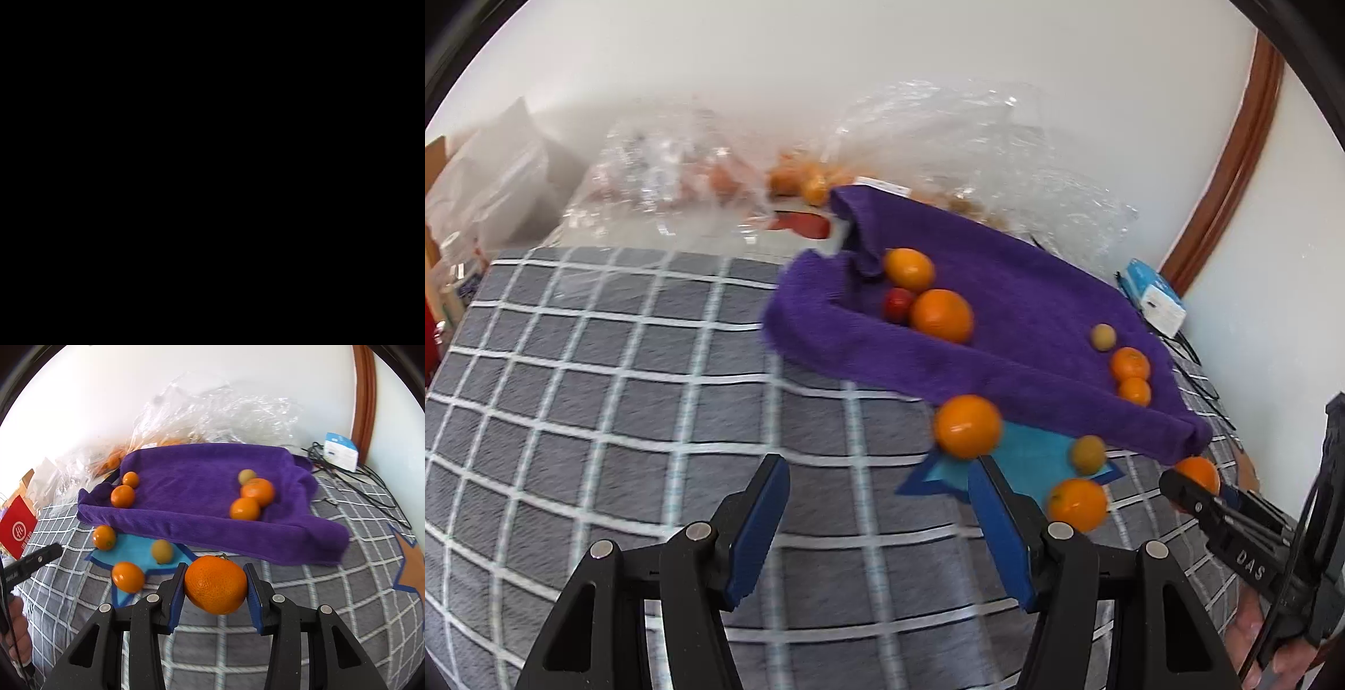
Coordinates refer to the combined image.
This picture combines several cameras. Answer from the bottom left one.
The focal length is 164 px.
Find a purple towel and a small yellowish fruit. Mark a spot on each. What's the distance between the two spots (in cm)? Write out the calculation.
Purple towel: pixel (202, 493), depth ~ 23.3 cm
Small yellowish fruit: pixel (246, 475), depth ~ 22.2 cm
Gap across the image ~ 6.8 cm
Depth gap = 23.3 - 22.2 = 1.1 cm
Distance = sqrt(gap across the image**2 + depth gap**2) = sqrt(6.8**2 + 1.1**2) = 6.9 cm
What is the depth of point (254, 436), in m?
0.334
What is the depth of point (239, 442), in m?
0.305
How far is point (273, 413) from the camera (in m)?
0.282
